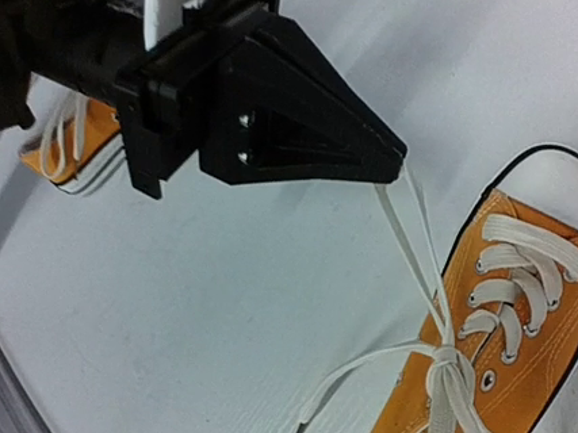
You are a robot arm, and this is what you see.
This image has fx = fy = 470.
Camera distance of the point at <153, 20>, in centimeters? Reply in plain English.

The distance from the camera to the point at <153, 20> is 16.3cm.

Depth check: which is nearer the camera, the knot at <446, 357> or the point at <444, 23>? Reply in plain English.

Out of the knot at <446, 357> and the point at <444, 23>, closest to the camera is the knot at <446, 357>.

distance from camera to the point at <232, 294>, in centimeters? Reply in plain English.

The distance from the camera to the point at <232, 294> is 31.0cm.

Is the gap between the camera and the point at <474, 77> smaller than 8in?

no

